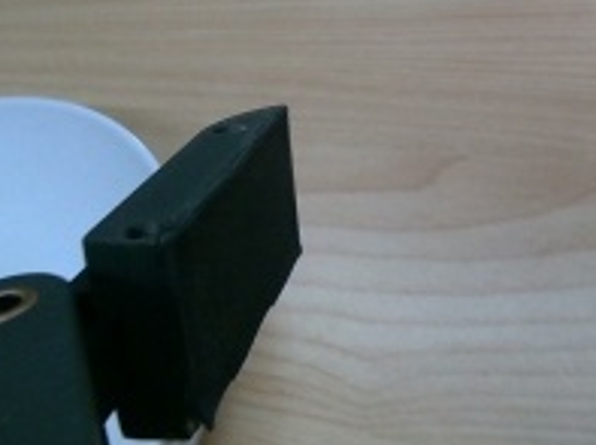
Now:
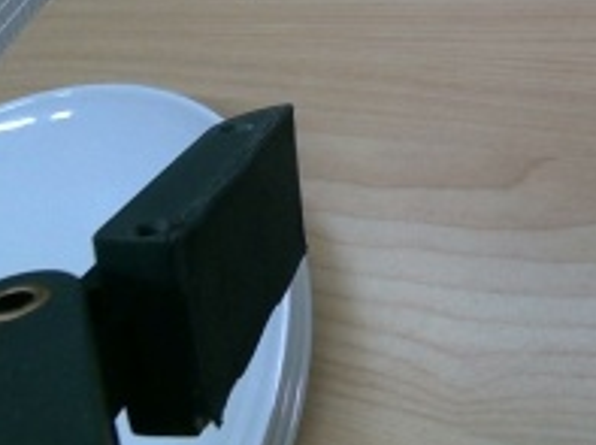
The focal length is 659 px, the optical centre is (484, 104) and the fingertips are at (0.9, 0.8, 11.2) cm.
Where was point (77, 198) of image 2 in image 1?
out of view
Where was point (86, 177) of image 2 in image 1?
out of view
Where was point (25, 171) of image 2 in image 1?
out of view
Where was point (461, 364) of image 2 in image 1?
[369, 367]
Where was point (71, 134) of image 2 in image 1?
out of view
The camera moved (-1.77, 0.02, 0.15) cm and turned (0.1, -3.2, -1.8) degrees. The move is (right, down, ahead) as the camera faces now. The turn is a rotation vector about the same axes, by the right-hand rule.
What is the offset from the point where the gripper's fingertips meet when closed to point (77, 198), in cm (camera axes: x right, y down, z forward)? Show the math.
In image 1: out of view, so can't triangulate
Depth by eye ≈ 22.7 cm
Right of the camera ≈ -14.2 cm
Down from the camera ≈ 3.3 cm
Offset = (right, down, depth) - fingertips = (-14.2, 3.3, 22.7) - (0.9, 0.8, 11.2) = (-15.1, 2.5, 11.5) cm
Would closing now pinch that exact spot? no
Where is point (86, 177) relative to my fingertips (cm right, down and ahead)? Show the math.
In image 1: out of view, so can't triangulate
Depth by eye ≈ 22.8 cm
Right of the camera = (x - centre x) × depth / focal length = (86 - 484) × 22.8 / 659 = -13.8 cm
Down from the camera = (y - centre y) × depth / focal length = (177 - 104) × 22.8 / 659 = 2.5 cm
Offset = (right, down, depth) - fingertips = (-13.8, 2.5, 22.8) - (0.9, 0.8, 11.2) = (-14.7, 1.7, 11.6) cm
Would closing now pinch that exact spot? no
